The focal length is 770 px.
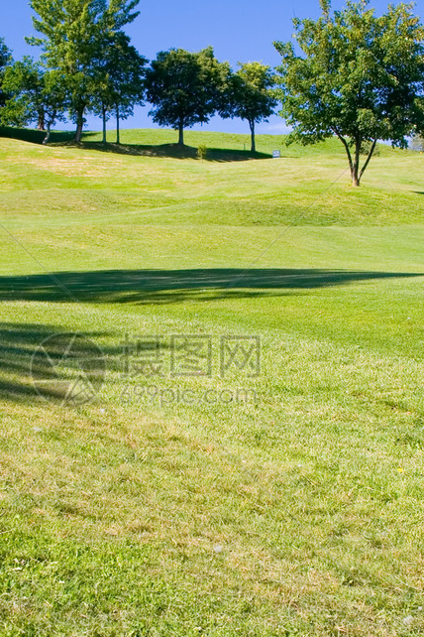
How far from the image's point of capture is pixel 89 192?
48767mm

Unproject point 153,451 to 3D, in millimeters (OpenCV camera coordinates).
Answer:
(-568, 1285, 7286)

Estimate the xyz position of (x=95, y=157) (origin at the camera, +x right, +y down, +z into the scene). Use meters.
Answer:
(-10.55, -14.40, 69.58)

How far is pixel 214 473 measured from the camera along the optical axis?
6.83 metres

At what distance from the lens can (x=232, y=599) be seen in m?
4.54

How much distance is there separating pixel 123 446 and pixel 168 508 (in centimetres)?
156

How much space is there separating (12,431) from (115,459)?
3.45 ft

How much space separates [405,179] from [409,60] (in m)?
15.9

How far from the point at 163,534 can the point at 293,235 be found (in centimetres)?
2977

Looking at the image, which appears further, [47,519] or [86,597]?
[47,519]

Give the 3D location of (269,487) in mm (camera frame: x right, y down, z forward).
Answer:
(497, 1468, 6626)

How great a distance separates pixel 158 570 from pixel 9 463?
1.96 metres

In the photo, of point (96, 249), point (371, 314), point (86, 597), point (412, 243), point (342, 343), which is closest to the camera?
point (86, 597)

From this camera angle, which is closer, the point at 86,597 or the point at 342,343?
the point at 86,597

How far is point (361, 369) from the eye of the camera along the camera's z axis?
427 inches

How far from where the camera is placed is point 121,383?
9.94 m

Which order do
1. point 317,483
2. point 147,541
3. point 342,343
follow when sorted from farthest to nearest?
point 342,343, point 317,483, point 147,541

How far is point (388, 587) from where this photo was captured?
503cm

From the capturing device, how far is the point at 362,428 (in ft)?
28.0

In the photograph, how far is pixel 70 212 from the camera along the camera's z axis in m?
40.9

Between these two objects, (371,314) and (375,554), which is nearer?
(375,554)

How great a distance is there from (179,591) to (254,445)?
334 cm

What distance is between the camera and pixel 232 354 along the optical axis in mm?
11745
